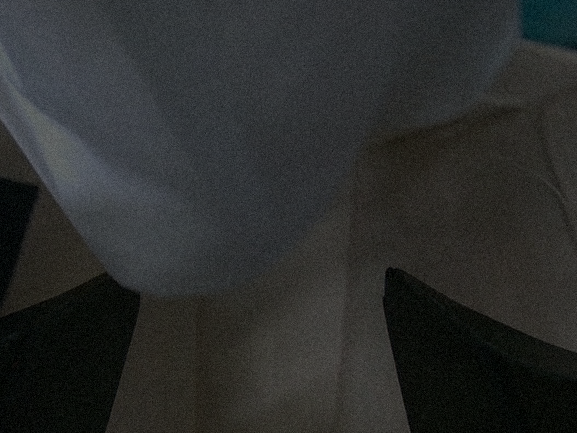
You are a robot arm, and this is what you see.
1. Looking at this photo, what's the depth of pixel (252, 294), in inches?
13.2
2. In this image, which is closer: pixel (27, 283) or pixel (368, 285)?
pixel (27, 283)
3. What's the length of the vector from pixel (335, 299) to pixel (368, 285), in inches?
1.2
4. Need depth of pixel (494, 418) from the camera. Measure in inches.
2.8
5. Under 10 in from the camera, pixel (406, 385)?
yes
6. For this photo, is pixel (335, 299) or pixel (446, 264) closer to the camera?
pixel (446, 264)
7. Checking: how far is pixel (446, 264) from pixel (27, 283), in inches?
7.6
